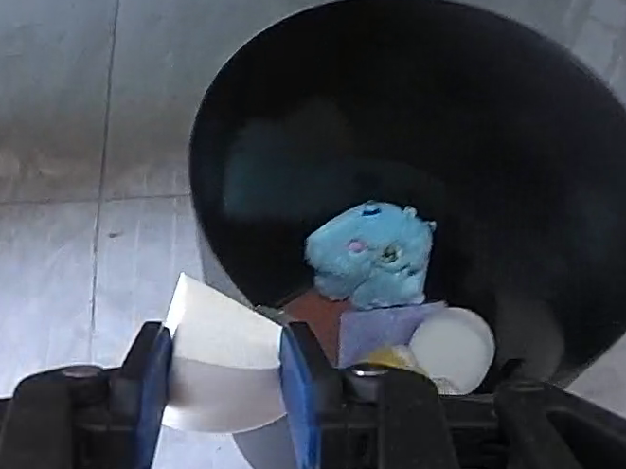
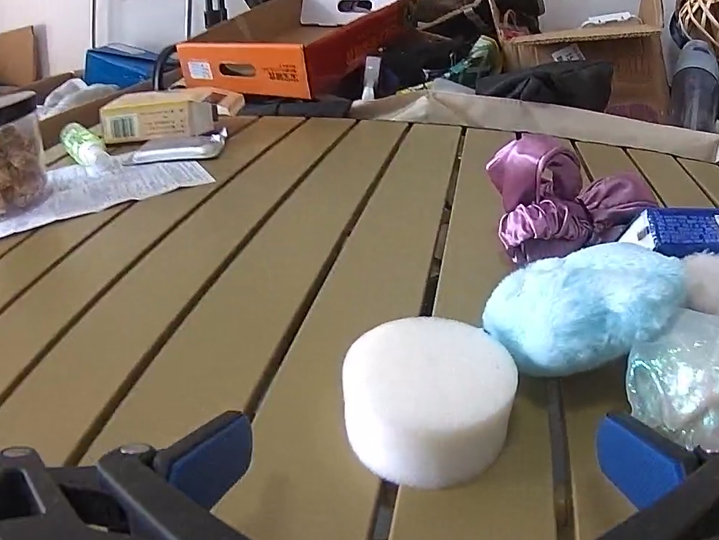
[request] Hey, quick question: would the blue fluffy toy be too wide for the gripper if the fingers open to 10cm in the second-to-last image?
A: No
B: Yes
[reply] A: No
